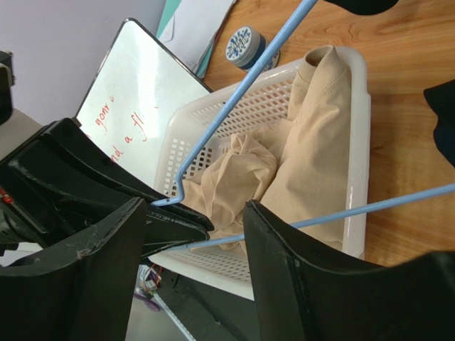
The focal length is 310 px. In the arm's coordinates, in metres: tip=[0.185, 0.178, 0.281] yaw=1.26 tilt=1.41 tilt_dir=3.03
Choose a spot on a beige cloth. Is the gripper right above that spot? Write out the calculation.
Beige cloth: pixel (302, 145)
Spot straight below the gripper: (359, 246)
Offset right in the picture ≈ -0.031 m
Offset up in the picture ≈ 0.106 m
Picture right, in the arm's axes = (cos(yaw), sin(yaw)) = (cos(1.26), sin(1.26)) = (0.306, 0.952)
Picture up, in the arm's axes = (-sin(yaw), cos(yaw)) = (-0.952, 0.306)
Move = offset right × picture right + offset up × picture up = -0.031 × (0.306, 0.952) + 0.106 × (-0.952, 0.306) = (-0.110, 0.003) m
Target = tip + move = (0.185, 0.178) + (-0.110, 0.003) = (0.075, 0.181) m
Distance to move = √((-0.110)² + 0.003²) = 0.110 m
Lined up (within 0.02 m)? 0.110 ≥ 0.02, so no
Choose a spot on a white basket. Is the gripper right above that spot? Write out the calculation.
White basket: pixel (212, 266)
Spot straight below the gripper: (359, 246)
Offset right in the picture ≈ -0.217 m
Offset up in the picture ≈ 0.010 m (as if seen from straight overhead; perspective puts the point's pixel below the landing spot)
Picture right, in the arm's axes = (cos(yaw), sin(yaw)) = (cos(1.26), sin(1.26)) = (0.306, 0.952)
Picture up, in the arm's axes = (-sin(yaw), cos(yaw)) = (-0.952, 0.306)
Move = offset right × picture right + offset up × picture up = -0.217 × (0.306, 0.952) + 0.010 × (-0.952, 0.306) = (-0.076, -0.204) m
Target = tip + move = (0.185, 0.178) + (-0.076, -0.204) = (0.109, -0.026) m
Distance to move = √((-0.076)² + (-0.204)²) = 0.218 m
Lined up (within 0.02 m)? 0.218 ≥ 0.02, so no
